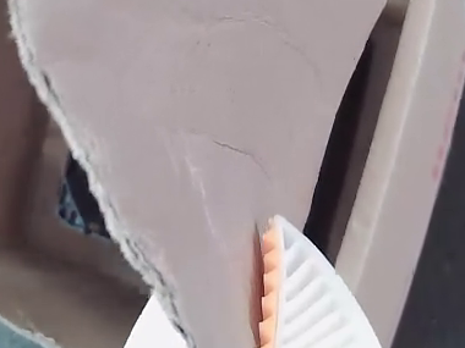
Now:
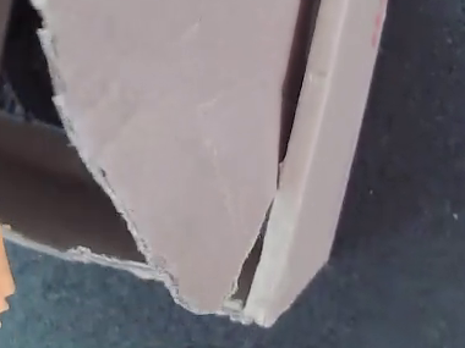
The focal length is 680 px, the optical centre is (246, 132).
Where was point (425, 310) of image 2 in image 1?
out of view
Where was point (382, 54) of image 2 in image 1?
[446, 186]
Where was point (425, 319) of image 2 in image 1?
out of view
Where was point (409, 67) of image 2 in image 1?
out of view
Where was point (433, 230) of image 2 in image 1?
out of view
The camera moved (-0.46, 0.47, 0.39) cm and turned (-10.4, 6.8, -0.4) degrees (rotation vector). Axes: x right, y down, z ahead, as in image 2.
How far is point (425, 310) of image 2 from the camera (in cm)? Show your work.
Same point in image 1: out of view, so can't triangulate
Estimated depth ≈ 21.8 cm
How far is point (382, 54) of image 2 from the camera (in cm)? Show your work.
Same point in image 1: (446, 186)
Lens distortion: too large to triangulate
Estimated depth ≈ 22.2 cm
